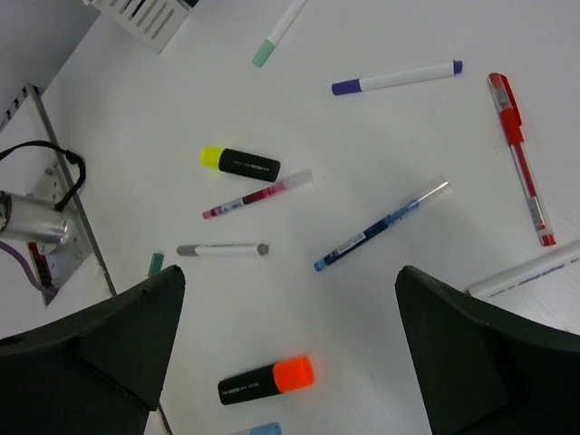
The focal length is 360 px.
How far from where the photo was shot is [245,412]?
1.159ft

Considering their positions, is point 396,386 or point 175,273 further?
point 396,386

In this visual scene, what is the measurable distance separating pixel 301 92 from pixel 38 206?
16.21 inches

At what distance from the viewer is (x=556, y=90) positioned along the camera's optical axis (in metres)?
0.278

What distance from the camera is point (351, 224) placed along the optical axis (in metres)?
0.338

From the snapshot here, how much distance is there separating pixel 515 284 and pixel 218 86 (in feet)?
1.279

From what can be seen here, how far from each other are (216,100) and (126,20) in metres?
0.168

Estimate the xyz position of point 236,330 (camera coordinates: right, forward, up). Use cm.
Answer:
(-6.3, 37.5, -11.4)

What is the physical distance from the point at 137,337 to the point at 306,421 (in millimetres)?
271

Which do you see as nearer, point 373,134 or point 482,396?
point 482,396

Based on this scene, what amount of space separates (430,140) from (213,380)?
12.74 inches

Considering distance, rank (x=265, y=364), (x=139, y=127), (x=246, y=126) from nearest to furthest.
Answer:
(x=265, y=364) → (x=246, y=126) → (x=139, y=127)

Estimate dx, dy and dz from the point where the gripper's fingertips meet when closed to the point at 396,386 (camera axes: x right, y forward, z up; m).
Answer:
(0.086, 0.145, -0.115)

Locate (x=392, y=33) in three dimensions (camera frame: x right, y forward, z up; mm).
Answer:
(96, 353, 189)

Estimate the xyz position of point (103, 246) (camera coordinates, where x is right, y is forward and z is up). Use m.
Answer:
(-0.273, 0.501, -0.034)

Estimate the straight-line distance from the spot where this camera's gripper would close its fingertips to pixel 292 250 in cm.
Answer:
21.3

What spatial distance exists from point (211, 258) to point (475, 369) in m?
0.352

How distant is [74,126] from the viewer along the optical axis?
1.944 feet

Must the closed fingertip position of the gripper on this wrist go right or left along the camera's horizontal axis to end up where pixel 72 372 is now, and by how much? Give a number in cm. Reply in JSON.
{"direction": "left", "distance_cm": 4.4}

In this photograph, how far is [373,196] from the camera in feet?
1.089

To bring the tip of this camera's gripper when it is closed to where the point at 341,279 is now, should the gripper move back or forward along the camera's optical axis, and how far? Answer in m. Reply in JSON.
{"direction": "forward", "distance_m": 0.184}

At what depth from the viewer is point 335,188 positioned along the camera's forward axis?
1.153ft

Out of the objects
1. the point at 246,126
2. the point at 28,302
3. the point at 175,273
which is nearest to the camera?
the point at 175,273

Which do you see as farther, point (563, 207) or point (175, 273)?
point (563, 207)

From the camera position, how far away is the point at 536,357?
0.064m

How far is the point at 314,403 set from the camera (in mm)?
323

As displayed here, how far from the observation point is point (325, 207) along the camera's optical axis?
35.3cm
